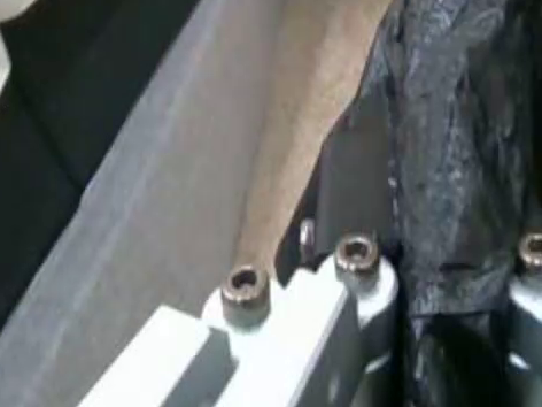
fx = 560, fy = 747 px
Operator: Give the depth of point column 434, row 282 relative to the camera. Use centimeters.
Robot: Point column 434, row 282 sits about 8.8 centimeters away.
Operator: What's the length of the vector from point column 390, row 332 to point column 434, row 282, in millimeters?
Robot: Around 11 millimeters.
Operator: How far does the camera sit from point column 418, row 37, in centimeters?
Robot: Depth: 10.4 centimeters.
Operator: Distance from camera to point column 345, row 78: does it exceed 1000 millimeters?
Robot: no
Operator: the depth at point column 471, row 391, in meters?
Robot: 0.088 meters, roughly.
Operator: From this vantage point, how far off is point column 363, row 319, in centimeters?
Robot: It's about 9.1 centimeters away.
